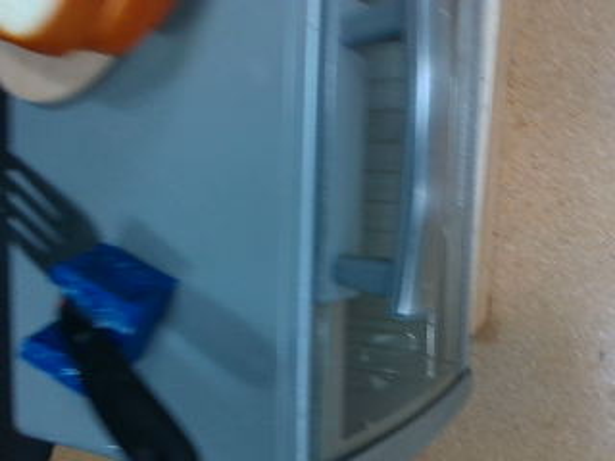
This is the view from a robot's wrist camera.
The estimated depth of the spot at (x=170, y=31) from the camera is 0.271 m.
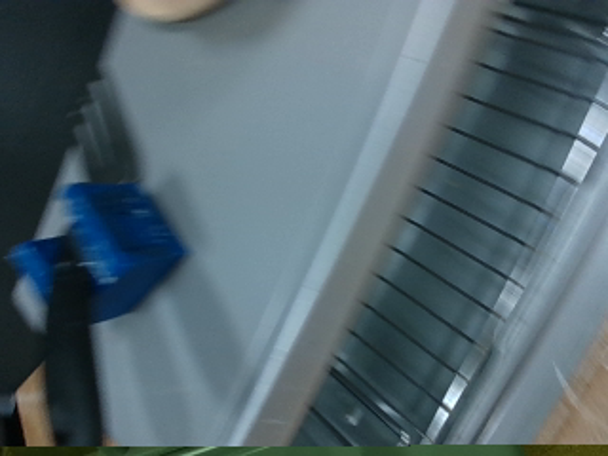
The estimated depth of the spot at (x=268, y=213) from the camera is 0.232 m.
